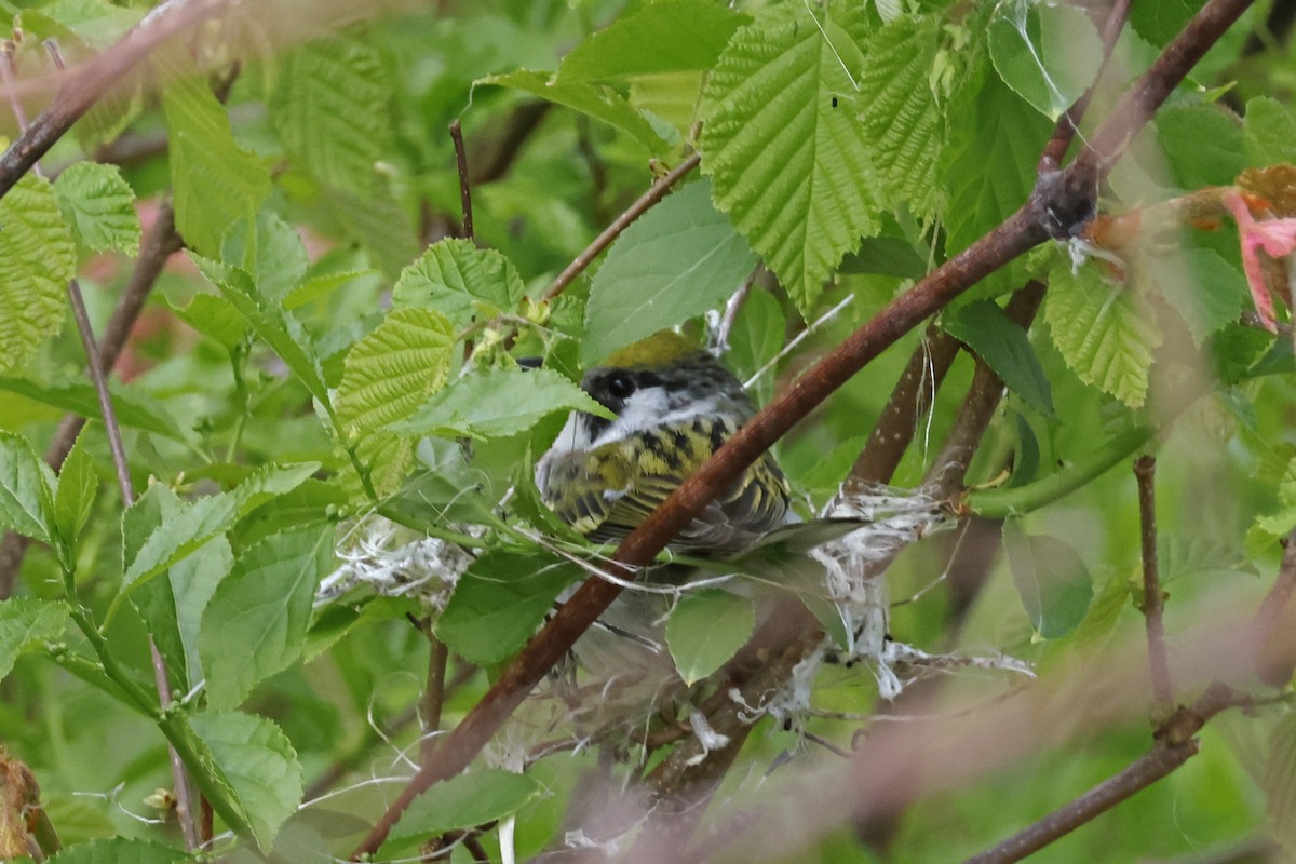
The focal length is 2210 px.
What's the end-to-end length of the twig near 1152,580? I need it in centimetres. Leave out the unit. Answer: 4.5
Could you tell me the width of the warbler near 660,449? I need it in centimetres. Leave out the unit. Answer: 4.6
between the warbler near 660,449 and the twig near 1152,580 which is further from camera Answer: warbler
